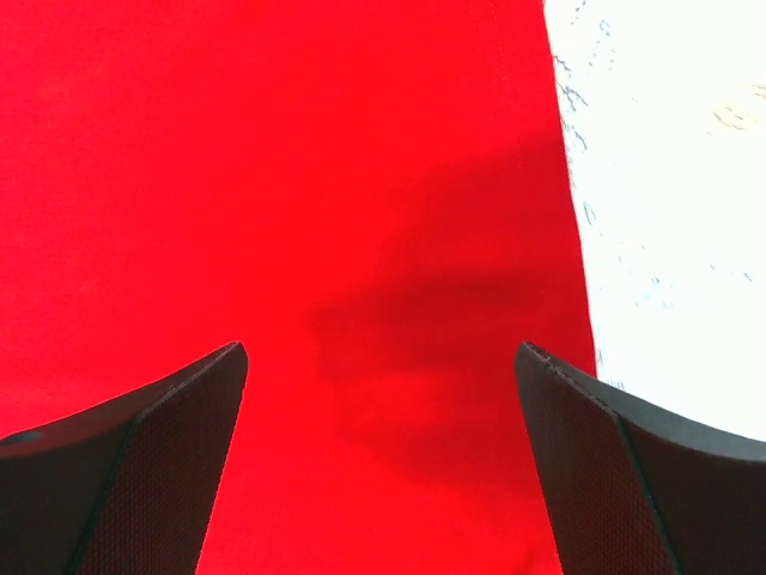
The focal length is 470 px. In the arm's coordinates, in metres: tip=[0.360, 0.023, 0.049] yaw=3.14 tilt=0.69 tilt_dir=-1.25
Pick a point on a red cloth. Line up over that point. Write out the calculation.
Red cloth: pixel (323, 185)
Spot straight below the gripper: (399, 327)
Offset right in the image ~ -0.030 m
Offset up in the image ~ 0.052 m
Image right, in the arm's axes = (cos(yaw), sin(yaw)) = (cos(3.14), sin(3.14)) = (-1.000, 0.002)
Image up, in the arm's axes = (-sin(yaw), cos(yaw)) = (-0.002, -1.000)
Move = offset right * image right + offset up * image up = -0.030 * (-1.000, 0.002) + 0.052 * (-0.002, -1.000) = (0.030, -0.052) m
Target = tip + move = (0.360, 0.023) + (0.030, -0.052) = (0.390, -0.029) m
Distance to move = sqrt(0.030**2 + (-0.052)**2) = 0.060 m
Lined up to begin with (within 0.02 m)? 0.060 >= 0.02, so no
